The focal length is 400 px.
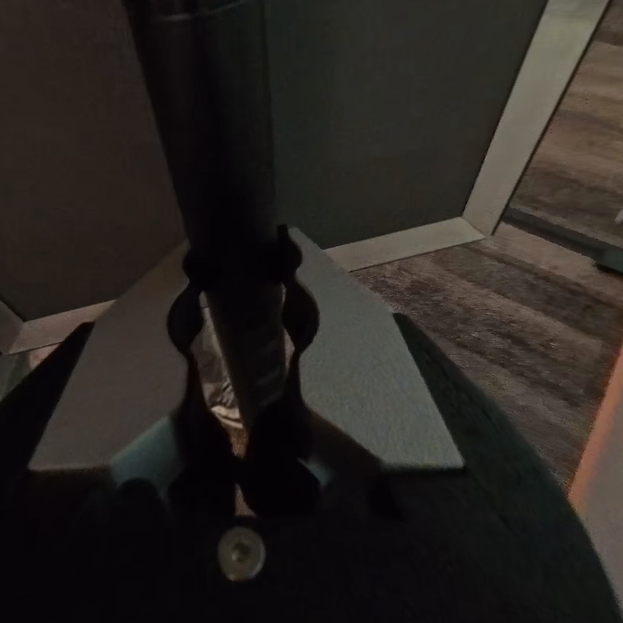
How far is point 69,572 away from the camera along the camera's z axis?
46 mm

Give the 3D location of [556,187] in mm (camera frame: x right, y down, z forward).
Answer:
(860, -458, 1590)

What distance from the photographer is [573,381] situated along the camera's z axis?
46.77 inches

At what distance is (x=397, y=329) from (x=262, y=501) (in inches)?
5.67

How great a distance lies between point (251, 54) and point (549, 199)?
5.703ft

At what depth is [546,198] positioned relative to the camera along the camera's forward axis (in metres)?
1.55

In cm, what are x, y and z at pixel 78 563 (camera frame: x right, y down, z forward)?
(-2.9, 3.1, 4.7)

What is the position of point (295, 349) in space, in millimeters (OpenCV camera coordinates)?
(-6, 10, 110)

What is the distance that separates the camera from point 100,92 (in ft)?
0.35

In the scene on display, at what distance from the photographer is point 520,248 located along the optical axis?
1.43 metres

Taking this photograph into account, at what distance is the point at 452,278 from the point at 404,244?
1.25m

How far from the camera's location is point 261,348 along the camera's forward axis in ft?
0.45

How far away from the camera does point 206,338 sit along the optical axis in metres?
0.40

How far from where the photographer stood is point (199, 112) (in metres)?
0.07

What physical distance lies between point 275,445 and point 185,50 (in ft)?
0.50

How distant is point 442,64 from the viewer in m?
0.11

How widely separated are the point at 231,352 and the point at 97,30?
0.337 ft
